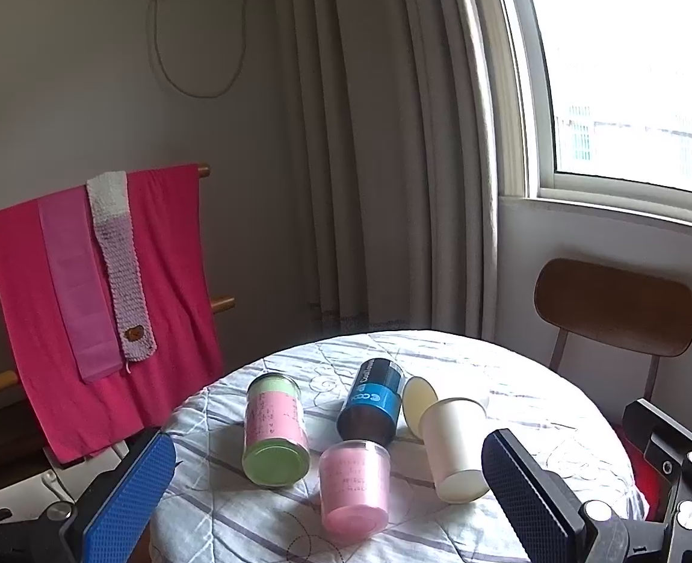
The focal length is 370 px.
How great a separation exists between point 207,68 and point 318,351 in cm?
135.6

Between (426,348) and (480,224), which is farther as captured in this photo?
(480,224)

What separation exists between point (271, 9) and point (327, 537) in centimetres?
201.2

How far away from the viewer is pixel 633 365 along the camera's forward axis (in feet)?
2.388

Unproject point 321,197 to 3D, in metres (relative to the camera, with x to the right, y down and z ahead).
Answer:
(-0.089, -0.320, 1.380)

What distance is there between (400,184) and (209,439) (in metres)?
0.963

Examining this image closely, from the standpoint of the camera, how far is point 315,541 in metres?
0.257

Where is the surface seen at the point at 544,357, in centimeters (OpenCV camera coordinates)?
(58.0, 20.6, 95.3)

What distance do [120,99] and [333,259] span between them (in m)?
1.075

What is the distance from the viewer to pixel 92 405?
0.899 metres

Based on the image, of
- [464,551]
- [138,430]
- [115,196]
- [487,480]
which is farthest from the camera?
[138,430]

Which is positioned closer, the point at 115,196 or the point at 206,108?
the point at 115,196

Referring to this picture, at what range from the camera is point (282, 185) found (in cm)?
160.9

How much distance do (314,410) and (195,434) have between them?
0.158 metres

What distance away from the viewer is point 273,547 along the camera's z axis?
0.250 meters

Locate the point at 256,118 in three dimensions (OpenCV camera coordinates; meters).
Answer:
(-0.383, -0.726, 1.494)

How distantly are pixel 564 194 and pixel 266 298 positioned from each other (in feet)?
4.078

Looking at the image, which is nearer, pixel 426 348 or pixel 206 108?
pixel 426 348

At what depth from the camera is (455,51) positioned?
2.733 ft

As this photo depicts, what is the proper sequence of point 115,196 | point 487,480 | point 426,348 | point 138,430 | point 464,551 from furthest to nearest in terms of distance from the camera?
point 138,430
point 115,196
point 426,348
point 464,551
point 487,480

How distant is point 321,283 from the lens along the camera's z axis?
58.53 inches

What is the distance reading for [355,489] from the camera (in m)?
0.258

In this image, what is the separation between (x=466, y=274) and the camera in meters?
1.022
